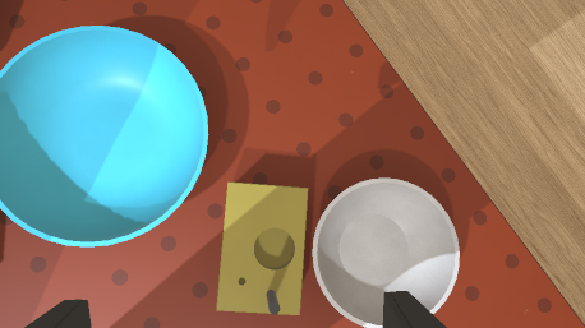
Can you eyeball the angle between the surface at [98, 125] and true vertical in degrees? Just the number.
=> 90
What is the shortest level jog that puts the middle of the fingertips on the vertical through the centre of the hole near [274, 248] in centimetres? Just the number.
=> 1.7
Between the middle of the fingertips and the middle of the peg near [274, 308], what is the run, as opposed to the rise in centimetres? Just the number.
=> 2.7
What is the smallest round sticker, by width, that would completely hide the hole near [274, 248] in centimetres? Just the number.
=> 2.5
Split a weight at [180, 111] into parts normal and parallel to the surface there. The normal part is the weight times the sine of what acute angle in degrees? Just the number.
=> 50
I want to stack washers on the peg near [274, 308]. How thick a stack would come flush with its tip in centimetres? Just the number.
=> 3.7
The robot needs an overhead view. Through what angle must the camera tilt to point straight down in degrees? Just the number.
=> 10
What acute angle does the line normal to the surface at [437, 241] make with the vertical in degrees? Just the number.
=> 60
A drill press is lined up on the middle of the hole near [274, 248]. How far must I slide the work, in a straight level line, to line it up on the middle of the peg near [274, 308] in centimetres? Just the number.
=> 2.8
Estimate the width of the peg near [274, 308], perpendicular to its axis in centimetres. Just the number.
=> 0.6
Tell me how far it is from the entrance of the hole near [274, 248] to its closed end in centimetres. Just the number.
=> 1.0
